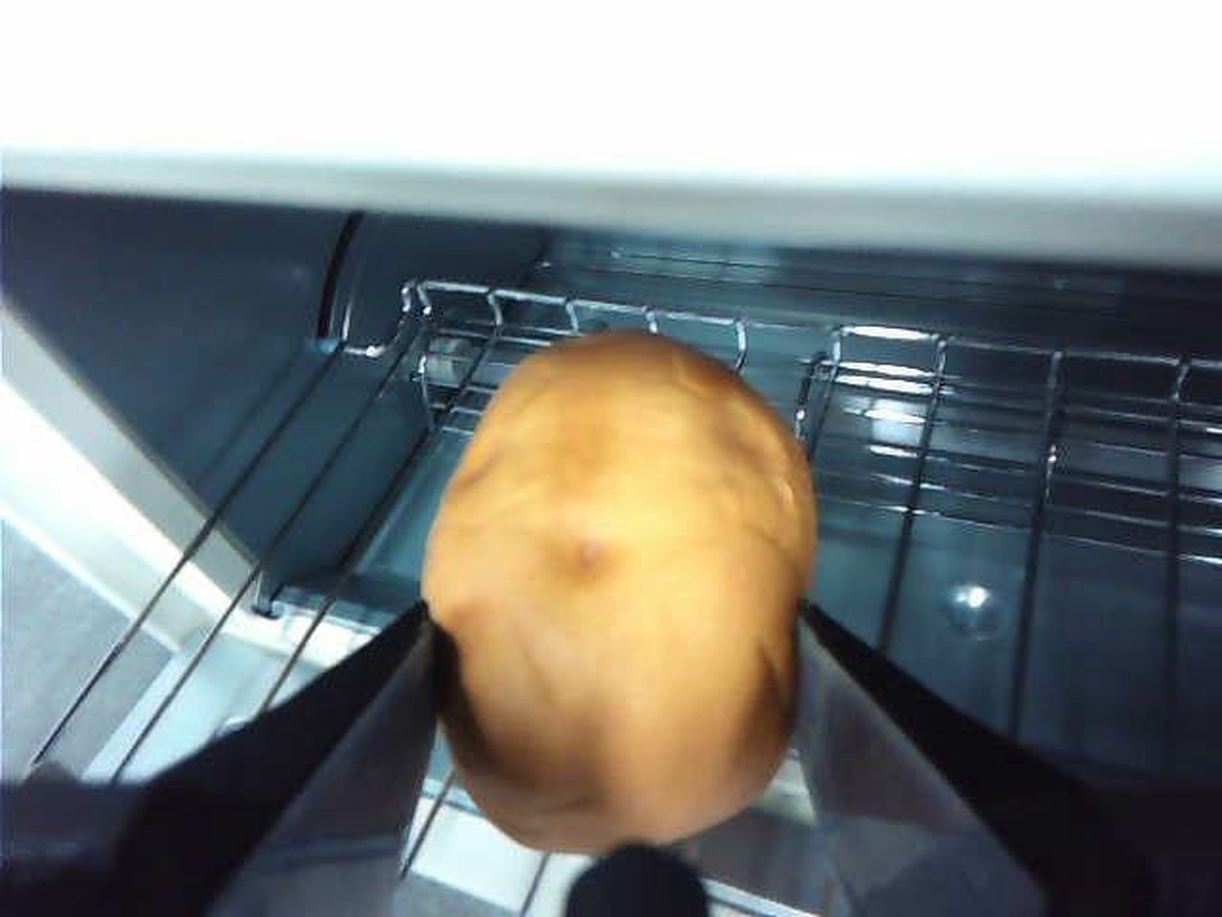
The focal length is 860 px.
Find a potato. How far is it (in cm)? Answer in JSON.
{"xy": [621, 585], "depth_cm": 10.7}
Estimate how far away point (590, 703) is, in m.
0.104
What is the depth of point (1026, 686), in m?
0.193
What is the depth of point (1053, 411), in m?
0.229
